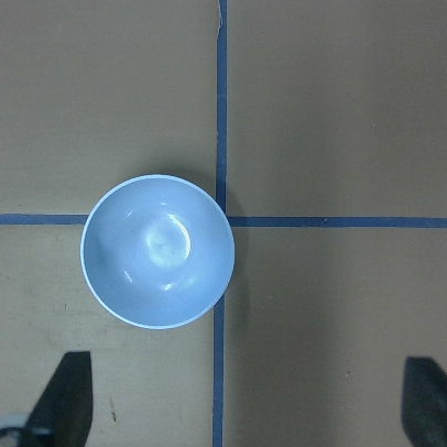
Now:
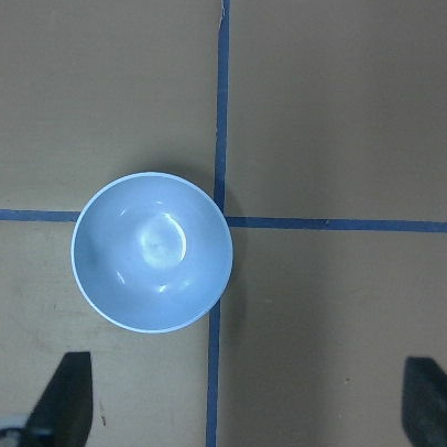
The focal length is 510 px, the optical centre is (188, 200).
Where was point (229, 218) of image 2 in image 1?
[231, 218]
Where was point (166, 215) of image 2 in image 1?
[171, 216]
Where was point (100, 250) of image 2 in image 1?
[108, 251]
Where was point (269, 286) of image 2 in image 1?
[270, 283]
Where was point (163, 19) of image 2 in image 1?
[164, 29]
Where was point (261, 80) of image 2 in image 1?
[259, 85]
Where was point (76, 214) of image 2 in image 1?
[84, 217]
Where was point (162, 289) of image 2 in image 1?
[168, 287]
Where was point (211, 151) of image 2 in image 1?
[213, 154]
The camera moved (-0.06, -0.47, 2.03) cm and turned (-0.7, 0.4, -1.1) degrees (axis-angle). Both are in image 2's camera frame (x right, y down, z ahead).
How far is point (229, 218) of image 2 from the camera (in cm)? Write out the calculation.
In image 1: (231, 218)
Lens distortion: small
With the camera's turn undone = (231, 218) rotated by (0.7, -0.4, 1.1) degrees = (227, 213)
Parallax in y = 213 - 218 = -5 px, too small to triangulate
Depth by eye ≈ 48.5 cm
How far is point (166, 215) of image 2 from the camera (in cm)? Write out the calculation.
In image 1: (171, 216)
Lens distortion: small
With the camera's turn undone = (171, 216) rotated by (0.7, -0.4, 1.1) degrees = (167, 209)
Parallax in y = 209 - 215 = -6 px, too small to triangulate
Depth by eye ≈ 48.1 cm
